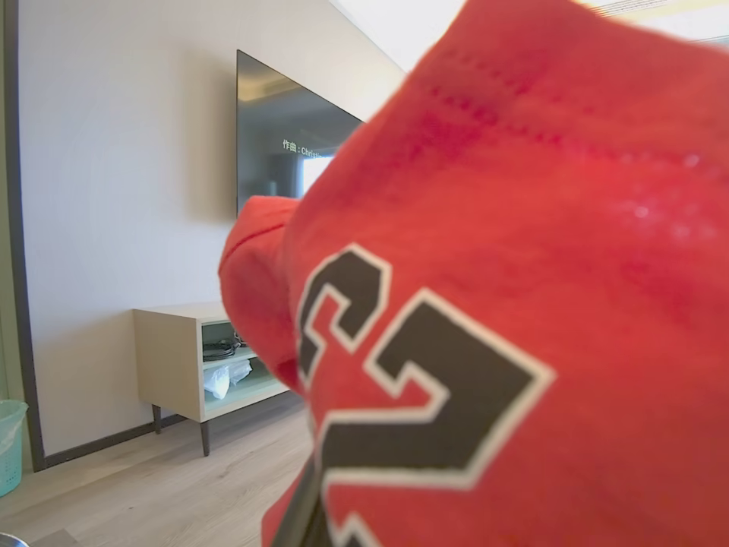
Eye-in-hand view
Operator: From the camera's point of view, which is nearer: point 402,39 or point 195,61?
Options: point 402,39 | point 195,61
Robot: point 195,61
Operator: Let me know the depth of point 200,270.
Options: 160cm | 297cm | 86cm
Robot: 160cm
Operator: What depth does the camera see point 140,428 at?
Options: 36cm | 72cm | 147cm
Robot: 147cm
Operator: Tell me the distance between point 402,39 and point 140,428.
Options: 267cm | 125cm
Robot: 267cm
Operator: Find the distance between point 75,358 and the camera.
Options: 287cm | 193cm | 87cm | 130cm
Robot: 130cm
Operator: From the camera, how far is point 55,341?
Options: 125cm | 64cm
Robot: 125cm
Operator: Estimate how far from the lens point 204,425 is.
Options: 131cm | 272cm
Robot: 131cm
